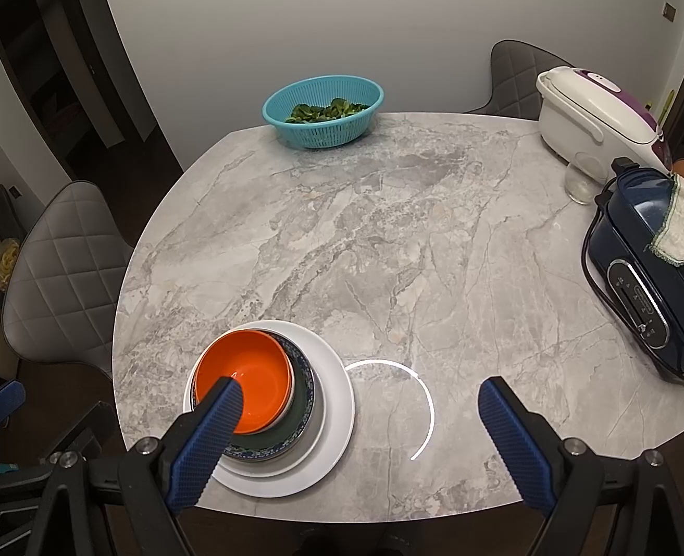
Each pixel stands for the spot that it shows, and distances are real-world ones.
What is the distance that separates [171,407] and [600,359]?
593 millimetres

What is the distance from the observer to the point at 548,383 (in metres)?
0.321

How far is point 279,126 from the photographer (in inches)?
21.06

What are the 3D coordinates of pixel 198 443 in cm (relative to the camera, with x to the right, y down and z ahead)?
(-4.3, 4.8, 7.9)

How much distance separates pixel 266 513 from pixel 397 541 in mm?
799

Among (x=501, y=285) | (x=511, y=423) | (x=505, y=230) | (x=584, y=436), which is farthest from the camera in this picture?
(x=505, y=230)

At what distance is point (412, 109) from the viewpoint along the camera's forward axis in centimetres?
104.3

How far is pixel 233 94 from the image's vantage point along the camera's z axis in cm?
95.2

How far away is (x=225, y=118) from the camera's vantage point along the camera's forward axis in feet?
3.378

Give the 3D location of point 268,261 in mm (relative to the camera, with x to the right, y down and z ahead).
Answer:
(-110, -24, 469)

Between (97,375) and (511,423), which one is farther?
(97,375)

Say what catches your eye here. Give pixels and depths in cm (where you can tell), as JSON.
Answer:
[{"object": "orange bowl", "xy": [255, 374], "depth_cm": 32.4}, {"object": "dark blue appliance", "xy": [666, 275]}, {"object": "white rice cooker", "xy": [595, 113], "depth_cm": 36.9}, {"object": "glass", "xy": [581, 184]}]

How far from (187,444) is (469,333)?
1.188 ft

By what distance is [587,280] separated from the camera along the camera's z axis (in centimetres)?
38.4

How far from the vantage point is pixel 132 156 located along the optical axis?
2.208 m

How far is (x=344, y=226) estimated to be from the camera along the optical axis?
0.488 m

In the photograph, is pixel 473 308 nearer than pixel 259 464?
No

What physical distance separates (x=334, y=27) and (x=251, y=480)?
1.119 m
